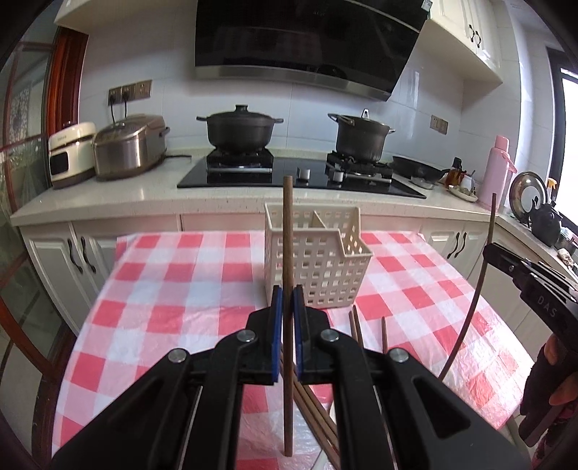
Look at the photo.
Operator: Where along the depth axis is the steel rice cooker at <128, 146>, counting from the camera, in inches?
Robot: 21.4 inches
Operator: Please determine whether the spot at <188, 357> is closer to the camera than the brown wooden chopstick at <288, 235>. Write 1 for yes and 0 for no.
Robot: 1
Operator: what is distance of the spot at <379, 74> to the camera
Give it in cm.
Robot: 75.4 centimeters
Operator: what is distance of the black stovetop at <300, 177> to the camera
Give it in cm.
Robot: 61.7 centimeters
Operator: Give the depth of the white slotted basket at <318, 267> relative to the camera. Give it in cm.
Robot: 29.2 centimeters
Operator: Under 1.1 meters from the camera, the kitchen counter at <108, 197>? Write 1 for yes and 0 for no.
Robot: 1
